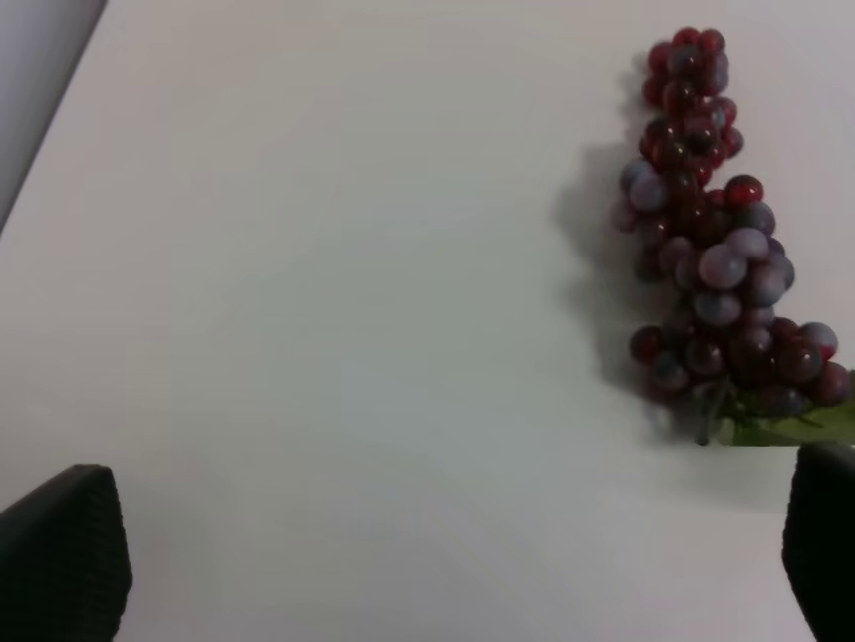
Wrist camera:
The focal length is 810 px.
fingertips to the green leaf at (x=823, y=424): 27.0 cm
